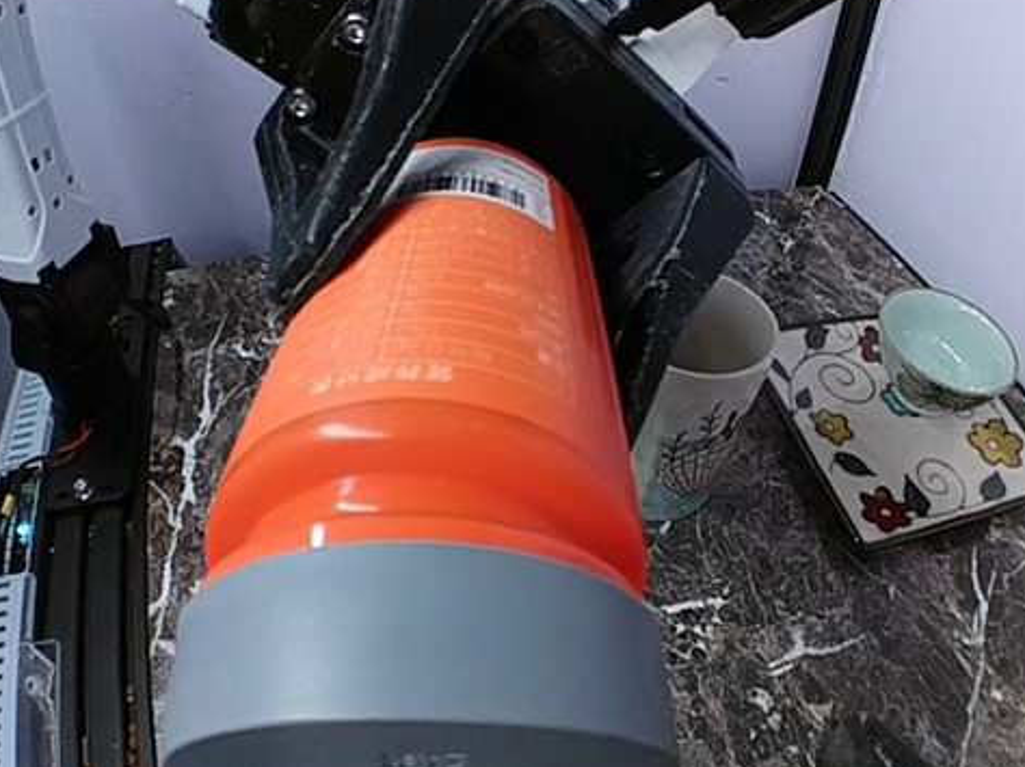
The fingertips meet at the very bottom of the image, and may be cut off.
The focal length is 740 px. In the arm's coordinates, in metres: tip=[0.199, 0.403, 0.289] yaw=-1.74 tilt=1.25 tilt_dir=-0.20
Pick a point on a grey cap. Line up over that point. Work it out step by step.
Grey cap: pixel (373, 696)
Where the gripper would land: (555, 760)
Offset right in the picture: about -0.017 m
Offset up in the picture: about -0.012 m, after correcting for the viewing angle (in raw pixels, the point is above the landing spot)
Picture right, in the arm's axes = (cos(yaw), sin(yaw)) = (cos(-1.74), sin(-1.74)) = (-0.168, -0.986)
Picture up, in the arm's axes = (-sin(yaw), cos(yaw)) = (0.986, -0.168)
Move = offset right * picture right + offset up * picture up = -0.017 * (-0.168, -0.986) + (-0.012) * (0.986, -0.168) = (-0.009, 0.019) m
Goal = tip + move = (0.199, 0.403) + (-0.009, 0.019) = (0.190, 0.422) m
Distance to move = sqrt((-0.009)^2 + 0.019^2) = 0.021 m
Lined up before the move (within 0.02 m)? 0.021 >= 0.02, so no
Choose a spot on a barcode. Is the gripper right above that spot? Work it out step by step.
Barcode: pixel (427, 182)
Where the gripper would land: (555, 760)
Offset right in the picture: about -0.024 m
Offset up in the picture: about 0.072 m
Picture right, in the arm's axes = (cos(yaw), sin(yaw)) = (cos(-1.74), sin(-1.74)) = (-0.168, -0.986)
Picture up, in the arm's axes = (-sin(yaw), cos(yaw)) = (0.986, -0.168)
Move = offset right * picture right + offset up * picture up = -0.024 * (-0.168, -0.986) + 0.072 * (0.986, -0.168) = (0.075, 0.012) m
Goal = tip + move = (0.199, 0.403) + (0.075, 0.012) = (0.274, 0.415) m
Distance to move = sqrt(0.075^2 + 0.012^2) = 0.076 m
Lined up (within 0.02 m)? 0.076 >= 0.02, so no
